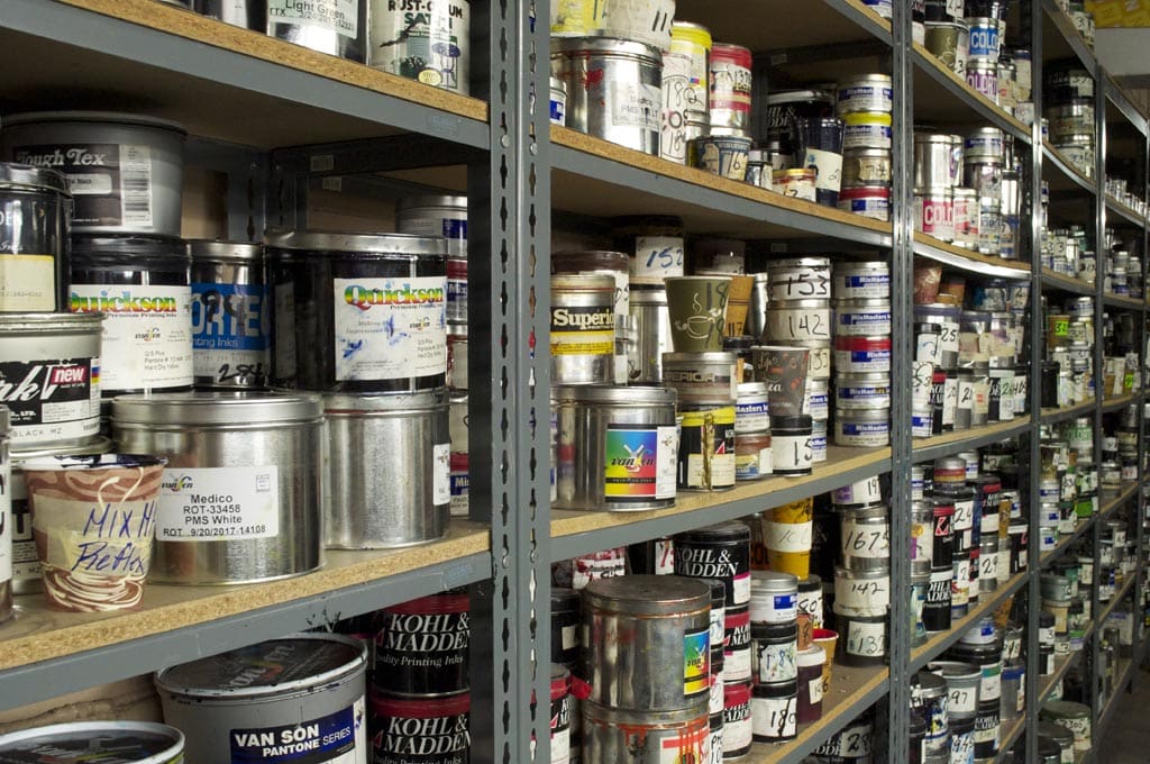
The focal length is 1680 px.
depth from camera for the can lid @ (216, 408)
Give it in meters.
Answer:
approximately 1.261 m
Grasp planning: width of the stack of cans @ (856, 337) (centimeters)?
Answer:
approximately 8.0 cm
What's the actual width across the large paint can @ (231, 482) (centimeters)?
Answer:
approximately 16.4 cm
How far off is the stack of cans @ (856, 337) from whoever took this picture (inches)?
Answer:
approximately 102.7 in
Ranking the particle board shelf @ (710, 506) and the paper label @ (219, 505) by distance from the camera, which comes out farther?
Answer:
the particle board shelf
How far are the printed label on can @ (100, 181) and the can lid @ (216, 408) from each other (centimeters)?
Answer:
approximately 22.1 cm
